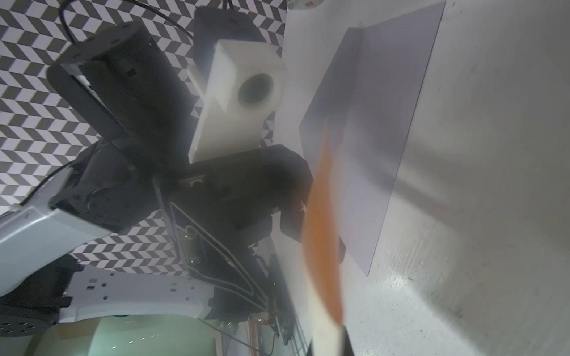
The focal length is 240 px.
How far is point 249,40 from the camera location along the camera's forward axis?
144mm

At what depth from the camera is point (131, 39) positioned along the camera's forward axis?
0.587 ft

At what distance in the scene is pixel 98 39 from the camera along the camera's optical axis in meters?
0.183

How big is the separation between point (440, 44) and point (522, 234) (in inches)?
4.69

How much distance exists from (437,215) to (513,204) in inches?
1.61

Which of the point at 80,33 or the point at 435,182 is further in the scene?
the point at 80,33

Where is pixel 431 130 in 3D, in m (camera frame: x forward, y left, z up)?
(0.159, -0.099, 0.030)

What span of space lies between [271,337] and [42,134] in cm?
66.8

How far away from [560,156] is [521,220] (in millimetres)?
30

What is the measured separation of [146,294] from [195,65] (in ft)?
1.304

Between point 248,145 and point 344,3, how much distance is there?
0.204 meters

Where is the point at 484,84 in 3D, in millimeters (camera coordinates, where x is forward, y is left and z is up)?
(130, -111, 48)

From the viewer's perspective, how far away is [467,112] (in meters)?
0.137

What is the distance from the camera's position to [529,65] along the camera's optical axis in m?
0.112

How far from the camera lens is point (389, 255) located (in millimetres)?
182

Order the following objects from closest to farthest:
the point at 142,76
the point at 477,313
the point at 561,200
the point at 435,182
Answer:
the point at 561,200, the point at 477,313, the point at 435,182, the point at 142,76

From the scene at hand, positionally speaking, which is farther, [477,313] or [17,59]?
[17,59]

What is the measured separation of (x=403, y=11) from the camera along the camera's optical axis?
0.627 ft

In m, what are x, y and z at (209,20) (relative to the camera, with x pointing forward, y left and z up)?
(0.137, 0.040, 0.077)

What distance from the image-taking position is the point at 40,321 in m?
0.339

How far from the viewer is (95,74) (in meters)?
0.175

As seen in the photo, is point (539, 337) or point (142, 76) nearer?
point (539, 337)

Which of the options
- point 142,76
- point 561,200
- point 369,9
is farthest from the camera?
point 369,9
